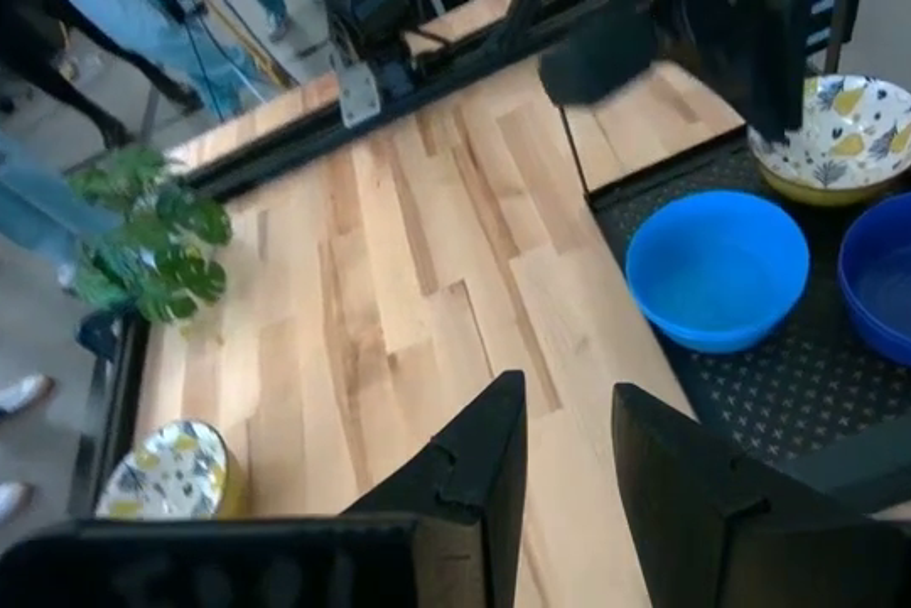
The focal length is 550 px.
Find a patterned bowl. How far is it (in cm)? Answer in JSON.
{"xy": [839, 159], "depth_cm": 43.5}
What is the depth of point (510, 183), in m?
0.553
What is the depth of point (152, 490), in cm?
45.5
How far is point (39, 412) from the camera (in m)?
1.893
